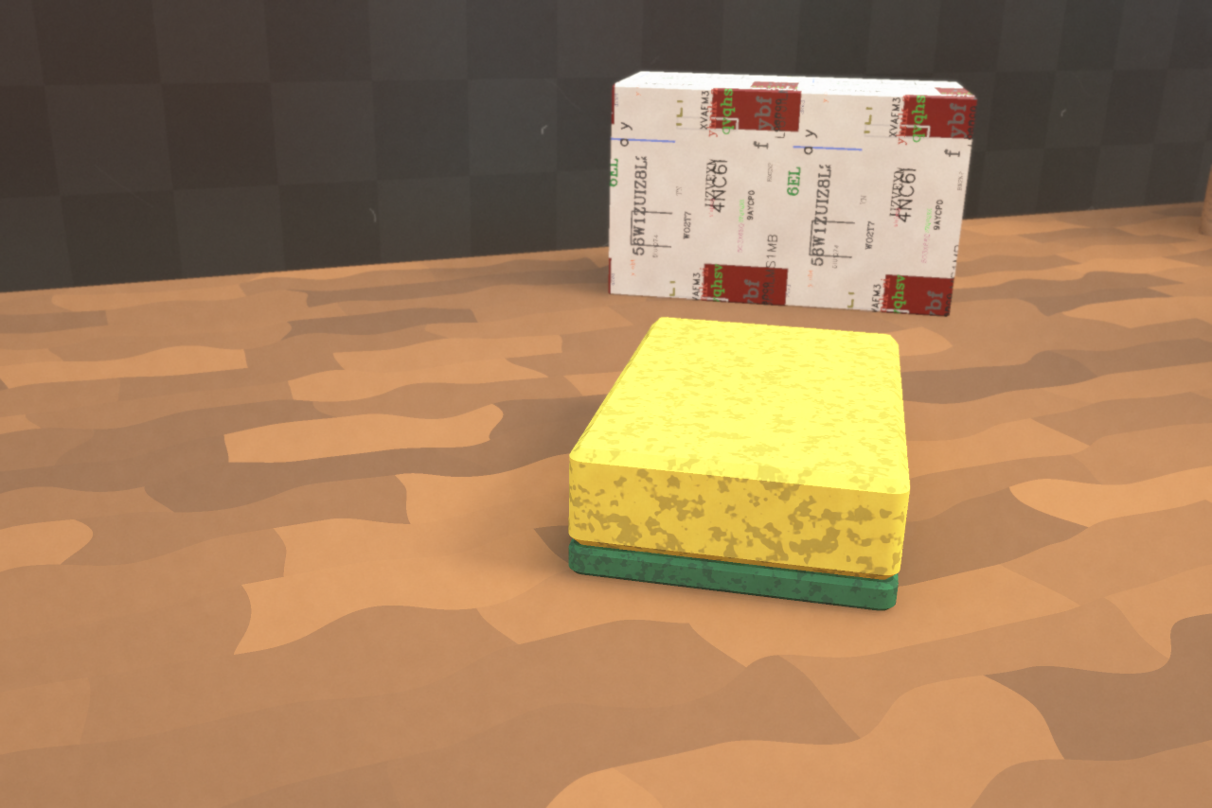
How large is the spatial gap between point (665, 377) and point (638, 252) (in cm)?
16.8

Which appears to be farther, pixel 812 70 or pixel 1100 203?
pixel 1100 203

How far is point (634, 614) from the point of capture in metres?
0.210

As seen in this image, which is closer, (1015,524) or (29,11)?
(1015,524)

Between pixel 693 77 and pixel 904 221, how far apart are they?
3.94 inches

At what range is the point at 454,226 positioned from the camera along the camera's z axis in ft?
1.926

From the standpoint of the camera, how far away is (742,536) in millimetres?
213

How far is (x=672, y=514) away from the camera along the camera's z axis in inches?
8.43

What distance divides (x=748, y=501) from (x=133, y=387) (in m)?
0.193

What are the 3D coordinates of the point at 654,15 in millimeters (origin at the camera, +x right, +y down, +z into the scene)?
(25, -201, 593)

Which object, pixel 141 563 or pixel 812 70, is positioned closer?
pixel 141 563

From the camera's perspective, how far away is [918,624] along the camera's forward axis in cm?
20.9

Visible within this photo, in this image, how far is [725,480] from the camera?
0.687ft

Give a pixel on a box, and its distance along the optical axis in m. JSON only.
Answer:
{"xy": [789, 190], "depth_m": 0.399}

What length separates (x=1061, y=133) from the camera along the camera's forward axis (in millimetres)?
727

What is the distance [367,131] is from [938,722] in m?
0.448

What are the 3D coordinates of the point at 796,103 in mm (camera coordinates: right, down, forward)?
(65, -102, 388)

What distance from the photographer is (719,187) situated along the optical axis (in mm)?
403
